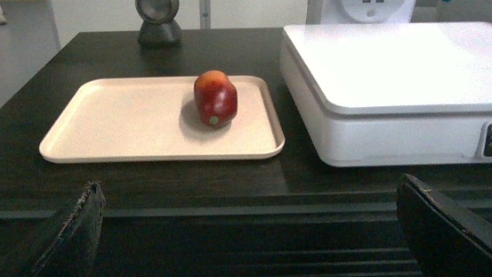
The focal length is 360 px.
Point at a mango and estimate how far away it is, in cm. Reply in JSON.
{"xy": [215, 99], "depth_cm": 46.1}
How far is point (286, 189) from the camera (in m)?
0.38
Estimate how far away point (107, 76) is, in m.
0.66
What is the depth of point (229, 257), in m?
0.40
